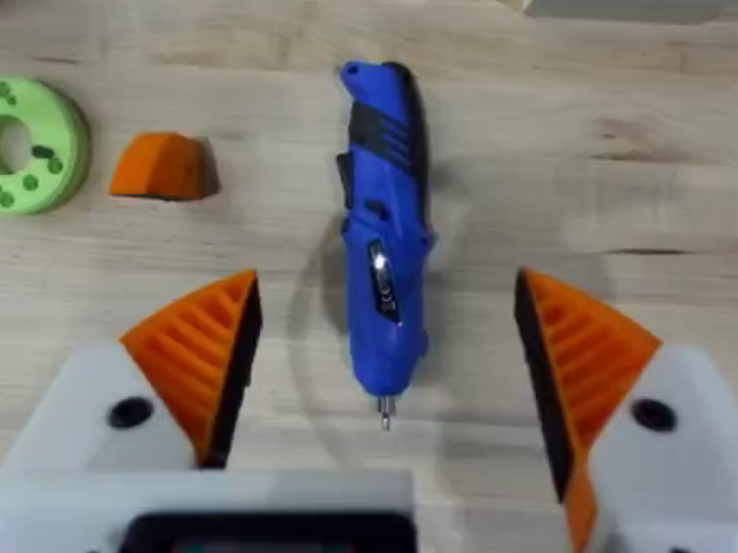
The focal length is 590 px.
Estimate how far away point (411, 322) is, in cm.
34.9
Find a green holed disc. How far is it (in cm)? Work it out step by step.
Location: (0, 101)
Edge pixels: (14, 77), (14, 213)
Apparent size = 213 - 77 = 136 px
Physical size ~ 8.5 cm
Depth = focal length * physical size / apparent size = 590 * 8.5 / 136 = 36.9 cm
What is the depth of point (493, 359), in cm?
38.9
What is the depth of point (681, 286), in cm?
38.3
